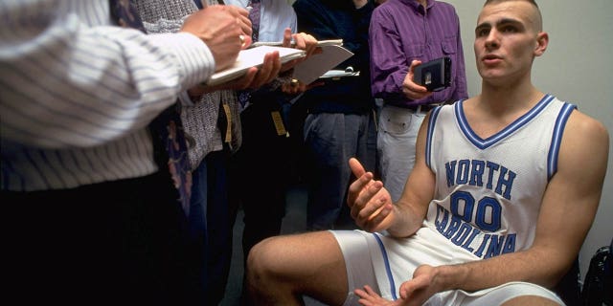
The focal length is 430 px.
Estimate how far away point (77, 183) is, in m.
0.735
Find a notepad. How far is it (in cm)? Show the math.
Location: (252, 61)
Edges: (203, 83), (303, 50)
Size in the image = sqrt((303 - 203)^2 + (83 - 50)^2) = 105 px
Real size ≈ 25.9 cm
Distance from the camera = focal length * real size / size in the image = 430 * 25.9 / 105 = 106.1 cm
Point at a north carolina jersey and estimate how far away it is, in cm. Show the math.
Location: (491, 177)
Edges: (451, 242), (547, 95)
Size in the image = sqrt((547 - 451)^2 + (242 - 95)^2) = 176 px
Real size ≈ 55.9 cm
Distance from the camera = focal length * real size / size in the image = 430 * 55.9 / 176 = 136.6 cm
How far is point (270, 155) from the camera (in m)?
1.913
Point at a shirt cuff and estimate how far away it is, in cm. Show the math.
Location: (188, 56)
Edges: (166, 33), (208, 77)
Size in the image = sqrt((208 - 166)^2 + (77 - 33)^2) = 61 px
Real size ≈ 11.6 cm
Distance from the camera = focal length * real size / size in the image = 430 * 11.6 / 61 = 81.8 cm
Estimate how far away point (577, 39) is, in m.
1.884
